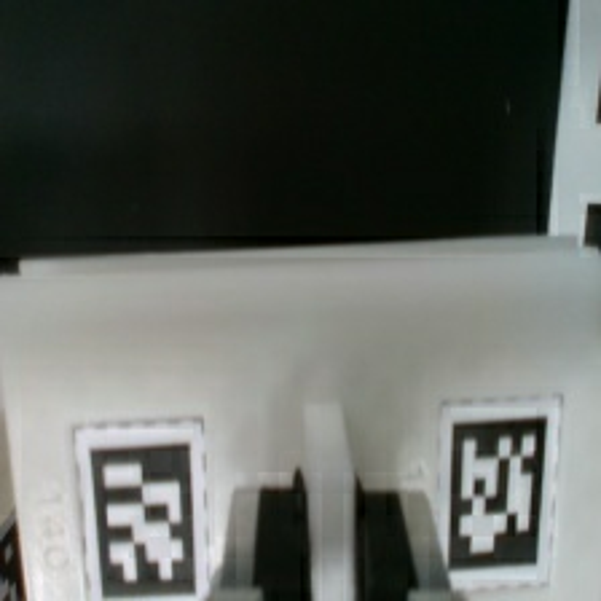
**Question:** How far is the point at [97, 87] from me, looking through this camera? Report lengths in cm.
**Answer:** 15.6 centimetres

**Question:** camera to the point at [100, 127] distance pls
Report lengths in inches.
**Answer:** 6.2 inches

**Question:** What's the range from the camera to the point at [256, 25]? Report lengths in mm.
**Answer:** 151 millimetres

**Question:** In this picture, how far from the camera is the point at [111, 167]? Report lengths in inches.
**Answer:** 6.3 inches

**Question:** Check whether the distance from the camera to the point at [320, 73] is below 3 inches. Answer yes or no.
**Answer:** no

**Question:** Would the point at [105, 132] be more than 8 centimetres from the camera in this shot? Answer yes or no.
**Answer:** yes

